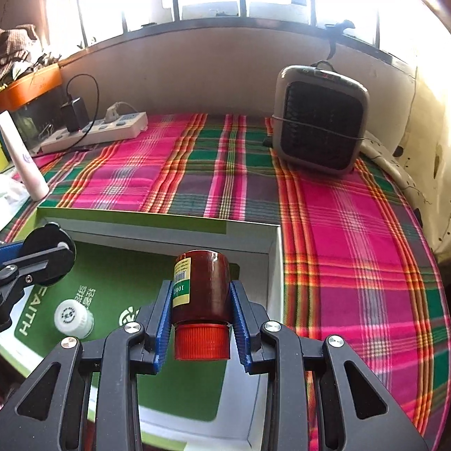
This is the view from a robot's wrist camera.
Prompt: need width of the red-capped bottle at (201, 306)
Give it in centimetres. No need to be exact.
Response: approx. 3 cm

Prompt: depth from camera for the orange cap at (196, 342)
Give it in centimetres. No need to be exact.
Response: approx. 9 cm

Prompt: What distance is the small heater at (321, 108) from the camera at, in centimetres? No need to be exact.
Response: approx. 18 cm

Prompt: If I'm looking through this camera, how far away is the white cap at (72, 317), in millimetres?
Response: approx. 123 mm

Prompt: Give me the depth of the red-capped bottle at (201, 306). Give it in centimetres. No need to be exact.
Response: approx. 9 cm

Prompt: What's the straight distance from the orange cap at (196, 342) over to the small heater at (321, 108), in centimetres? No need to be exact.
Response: approx. 25 cm

